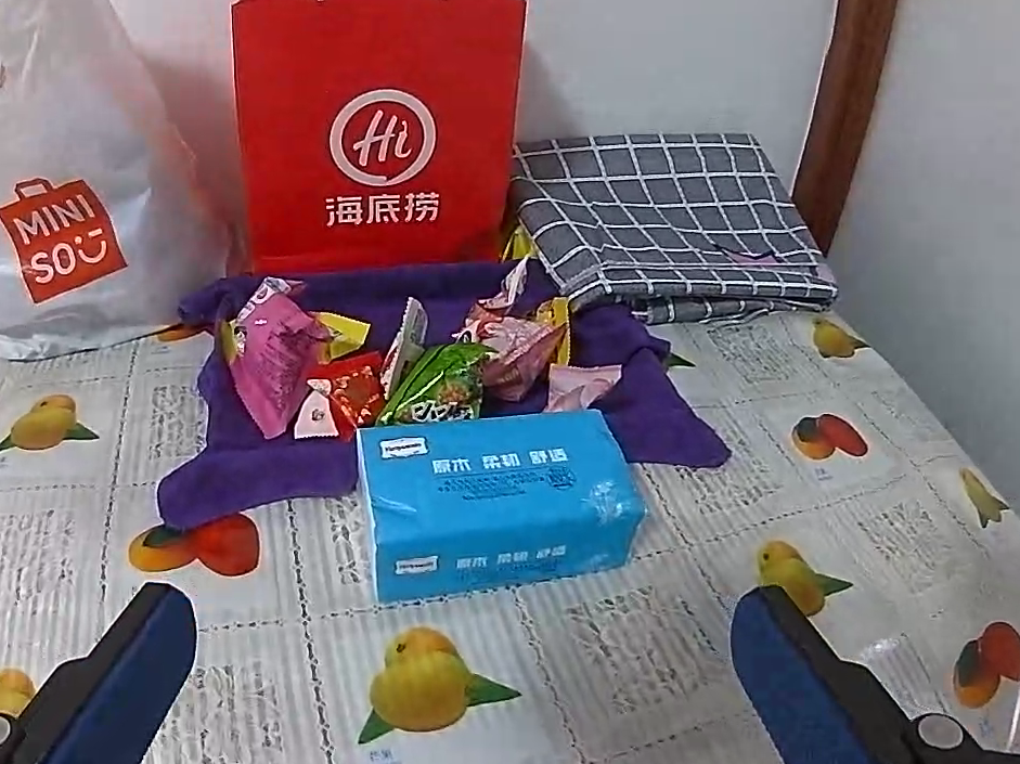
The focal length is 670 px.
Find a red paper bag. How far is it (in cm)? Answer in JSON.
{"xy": [375, 98], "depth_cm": 47.3}
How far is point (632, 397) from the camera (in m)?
0.498
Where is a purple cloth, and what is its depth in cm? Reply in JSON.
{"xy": [236, 474], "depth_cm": 39.7}
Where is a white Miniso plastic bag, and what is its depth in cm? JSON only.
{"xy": [43, 176], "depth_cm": 39.6}
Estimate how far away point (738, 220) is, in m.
0.669
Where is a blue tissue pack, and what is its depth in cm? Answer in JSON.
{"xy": [477, 503], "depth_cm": 35.5}
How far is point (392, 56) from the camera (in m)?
0.453
